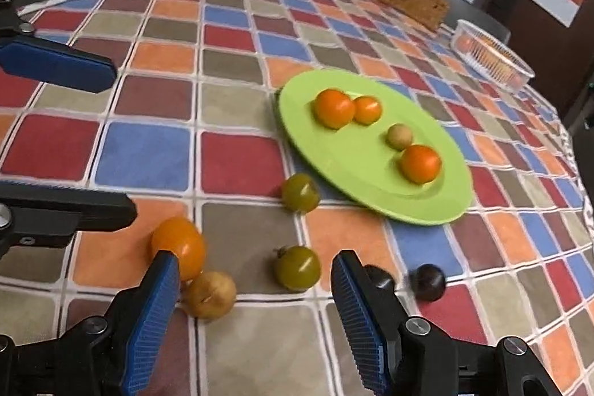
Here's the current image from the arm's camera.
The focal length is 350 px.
Q: For moving the green plate at [353, 157] to the green fruit at [296, 265], state the direction in the image: up or down.
A: Down
Q: Is the green fruit at [296, 265] over 5 cm wide?
A: No
Q: If the green plate at [353, 157] is the reference, is the green fruit at [296, 265] closer to the camera or farther away?
A: Closer
